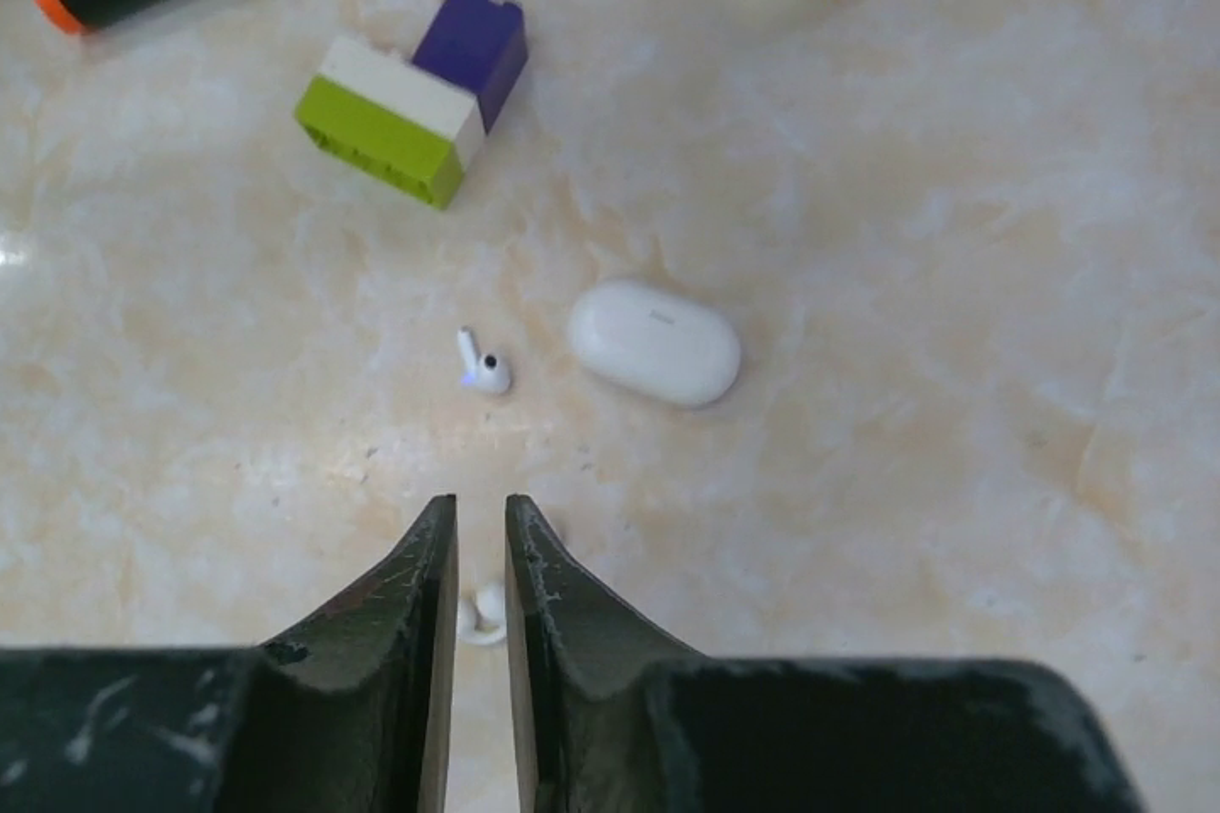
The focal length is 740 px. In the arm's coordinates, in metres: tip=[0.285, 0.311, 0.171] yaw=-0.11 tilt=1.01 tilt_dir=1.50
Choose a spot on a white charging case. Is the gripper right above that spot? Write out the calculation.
White charging case: pixel (648, 337)
Where the gripper would land: (510, 514)
Error right in the image ≈ 0.052 m
Error up in the image ≈ 0.065 m
Image right, in the arm's axes = (cos(yaw), sin(yaw)) = (cos(-0.11), sin(-0.11)) = (0.994, -0.110)
Image up, in the arm's axes = (-sin(yaw), cos(yaw)) = (0.110, 0.994)
Move = error right × image right + error up × image up = 0.052 × (0.994, -0.110) + 0.065 × (0.110, 0.994) = (0.059, 0.059) m
Target = tip + move = (0.285, 0.311) + (0.059, 0.059) = (0.344, 0.370) m
Distance to move = √(0.059² + 0.059²) = 0.083 m
Lined up (within 0.02 m)? 0.083 ≥ 0.02, so no
